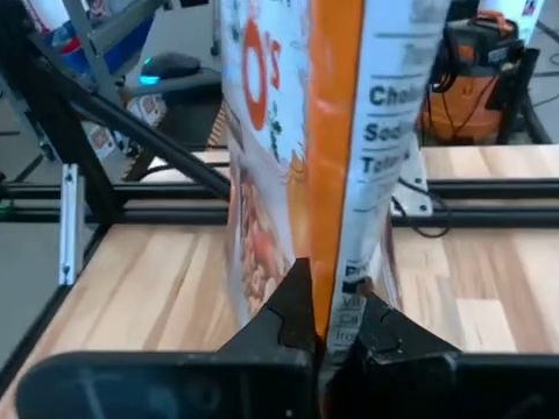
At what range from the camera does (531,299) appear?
0.411 metres

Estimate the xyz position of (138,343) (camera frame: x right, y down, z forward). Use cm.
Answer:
(-16.2, 15.4, 42.8)

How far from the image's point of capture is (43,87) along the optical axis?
1.383 feet

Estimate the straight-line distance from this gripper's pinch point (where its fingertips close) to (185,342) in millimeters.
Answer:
358

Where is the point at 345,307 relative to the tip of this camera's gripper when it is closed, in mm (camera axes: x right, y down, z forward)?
(1, 0, -36)

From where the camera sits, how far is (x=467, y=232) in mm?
502

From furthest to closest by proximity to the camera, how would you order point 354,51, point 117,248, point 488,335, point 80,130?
1. point 117,248
2. point 80,130
3. point 488,335
4. point 354,51

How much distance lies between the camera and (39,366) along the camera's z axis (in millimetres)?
34

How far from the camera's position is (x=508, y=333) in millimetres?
385

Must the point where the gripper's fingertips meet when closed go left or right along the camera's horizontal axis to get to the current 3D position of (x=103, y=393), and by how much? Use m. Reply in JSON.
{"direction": "left", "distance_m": 0.028}

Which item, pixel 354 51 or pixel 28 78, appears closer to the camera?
pixel 354 51

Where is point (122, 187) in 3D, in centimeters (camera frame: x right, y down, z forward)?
(-25.0, -3.4, 60.0)

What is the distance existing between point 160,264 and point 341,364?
48.4 centimetres

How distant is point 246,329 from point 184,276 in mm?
457

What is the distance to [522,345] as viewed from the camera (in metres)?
0.374

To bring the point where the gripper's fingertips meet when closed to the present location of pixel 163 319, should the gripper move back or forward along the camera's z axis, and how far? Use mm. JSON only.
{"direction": "forward", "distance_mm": 342}

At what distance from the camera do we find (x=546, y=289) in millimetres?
419

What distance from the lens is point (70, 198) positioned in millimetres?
492

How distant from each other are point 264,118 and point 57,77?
0.396 metres

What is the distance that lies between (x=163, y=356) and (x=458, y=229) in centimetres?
53.8

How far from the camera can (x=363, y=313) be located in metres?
0.071

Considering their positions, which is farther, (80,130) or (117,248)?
(117,248)

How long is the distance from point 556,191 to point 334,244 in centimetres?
58.2

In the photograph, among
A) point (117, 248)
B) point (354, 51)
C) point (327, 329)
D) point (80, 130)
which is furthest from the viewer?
point (117, 248)

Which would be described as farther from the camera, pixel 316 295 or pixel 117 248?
pixel 117 248

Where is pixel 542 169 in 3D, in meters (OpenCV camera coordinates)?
(0.404, -0.062, 0.571)

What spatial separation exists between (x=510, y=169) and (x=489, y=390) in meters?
0.650
